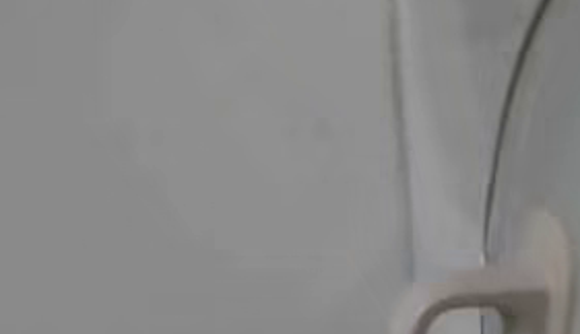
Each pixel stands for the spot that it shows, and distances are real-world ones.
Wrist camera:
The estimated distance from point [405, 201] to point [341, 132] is 3.2 inches.
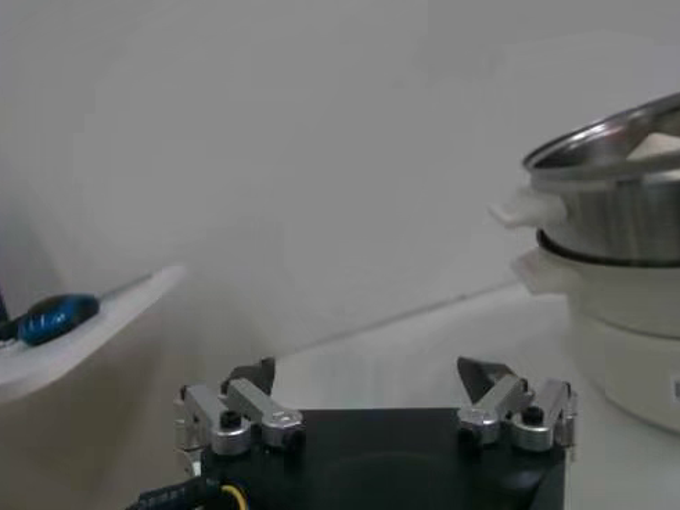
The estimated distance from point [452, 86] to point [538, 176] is 13.3 inches.
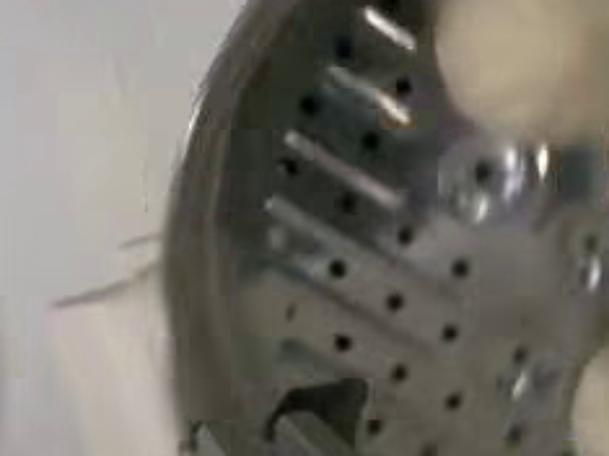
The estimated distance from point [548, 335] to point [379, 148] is 3.9 inches.
